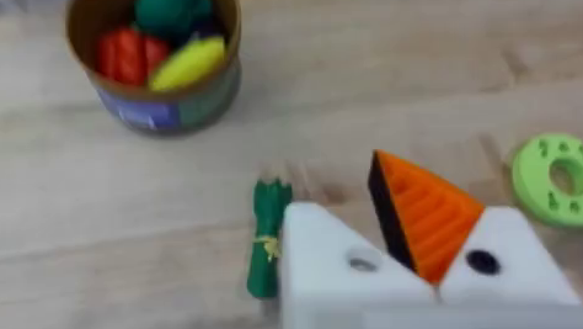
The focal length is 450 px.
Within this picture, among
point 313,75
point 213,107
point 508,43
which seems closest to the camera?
point 213,107

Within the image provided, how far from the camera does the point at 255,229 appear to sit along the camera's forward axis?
0.400 m

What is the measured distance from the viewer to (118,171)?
1.332 ft

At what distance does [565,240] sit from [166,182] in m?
0.369

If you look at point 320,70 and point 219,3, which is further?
point 320,70

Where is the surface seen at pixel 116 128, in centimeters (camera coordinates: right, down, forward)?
(-16.8, -3.4, 42.0)

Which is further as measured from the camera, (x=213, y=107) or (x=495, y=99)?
(x=495, y=99)

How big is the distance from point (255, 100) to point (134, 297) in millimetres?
212

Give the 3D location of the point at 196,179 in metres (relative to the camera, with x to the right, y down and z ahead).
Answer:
(-0.088, 0.014, 0.411)

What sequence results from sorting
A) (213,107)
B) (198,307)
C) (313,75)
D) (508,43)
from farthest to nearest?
(508,43) → (313,75) → (213,107) → (198,307)

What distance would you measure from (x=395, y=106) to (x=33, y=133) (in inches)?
13.89

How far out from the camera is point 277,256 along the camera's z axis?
1.240ft

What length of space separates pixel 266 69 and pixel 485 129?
0.750 ft

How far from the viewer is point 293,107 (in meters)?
0.447

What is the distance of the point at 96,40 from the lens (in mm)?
383

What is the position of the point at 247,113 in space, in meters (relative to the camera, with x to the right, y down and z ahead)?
(-0.043, -0.050, 0.440)

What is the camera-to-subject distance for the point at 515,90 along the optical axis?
0.478 metres

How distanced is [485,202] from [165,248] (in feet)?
0.973

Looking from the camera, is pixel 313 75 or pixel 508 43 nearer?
pixel 313 75

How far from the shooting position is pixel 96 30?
0.382 metres

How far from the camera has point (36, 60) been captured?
436mm

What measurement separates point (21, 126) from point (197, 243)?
0.204 metres

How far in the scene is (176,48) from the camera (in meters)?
0.404
